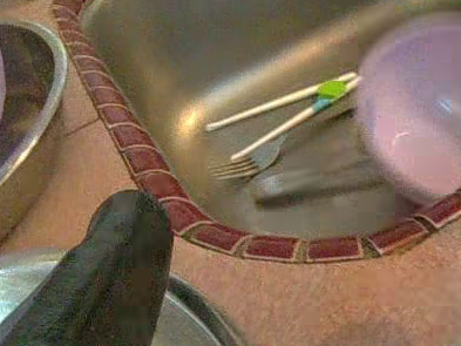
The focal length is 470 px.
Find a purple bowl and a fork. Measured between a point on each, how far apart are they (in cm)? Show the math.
Purple bowl: pixel (427, 130), depth ≈ 32.5 cm
Fork: pixel (265, 154), depth ≈ 40.7 cm
Gap across the image ≈ 11.5 cm
Depth gap = 40.7 - 32.5 = 8.2 cm
Total distance = sqrt(gap across the image^2 + depth gap^2) = sqrt(11.5^2 + 8.2^2) = 14.1 cm
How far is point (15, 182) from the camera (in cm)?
16.7
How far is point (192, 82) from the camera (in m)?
0.417
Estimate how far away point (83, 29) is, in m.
0.310
